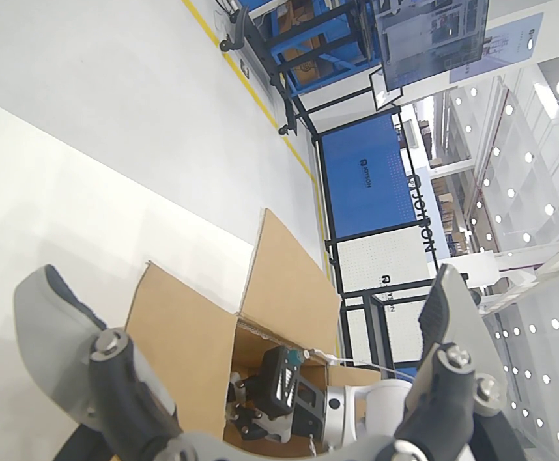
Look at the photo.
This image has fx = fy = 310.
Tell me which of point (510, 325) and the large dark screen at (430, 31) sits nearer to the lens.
The nearer one is the large dark screen at (430, 31).

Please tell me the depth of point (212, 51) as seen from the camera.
2127 mm.

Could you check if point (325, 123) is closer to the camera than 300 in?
Yes.

